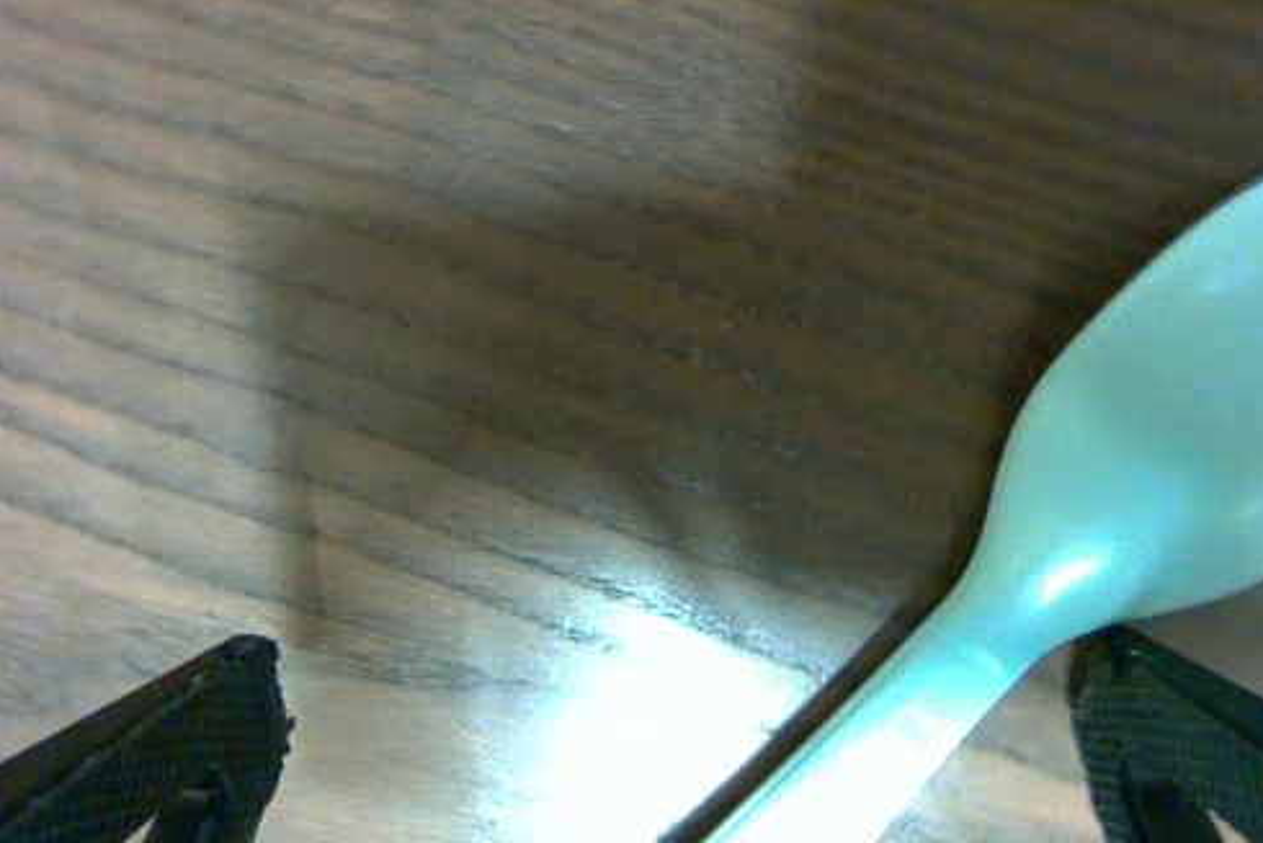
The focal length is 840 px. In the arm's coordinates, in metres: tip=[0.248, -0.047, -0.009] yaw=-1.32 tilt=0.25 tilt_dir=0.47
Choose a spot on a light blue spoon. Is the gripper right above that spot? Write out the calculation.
Light blue spoon: pixel (1215, 408)
Going straight down, the gripper lands at: (658, 650)
Error right in the image ≈ 0.056 m
Error up in the image ≈ 0.033 m
Image right, in the arm's axes = (cos(yaw), sin(yaw)) = (cos(-1.32), sin(-1.32)) = (0.248, -0.969)
Image up, in the arm's axes = (-sin(yaw), cos(yaw)) = (0.969, 0.248)
Move = error right × image right + error up × image up = 0.056 × (0.248, -0.969) + 0.033 × (0.969, 0.248) = (0.046, -0.046) m
New position = tip + move = (0.248, -0.047) + (0.046, -0.046) = (0.294, -0.093) m
Distance to move = √(0.046² + (-0.046)²) = 0.065 m
Lined up (within 0.02 m)? 0.065 ≥ 0.02, so no
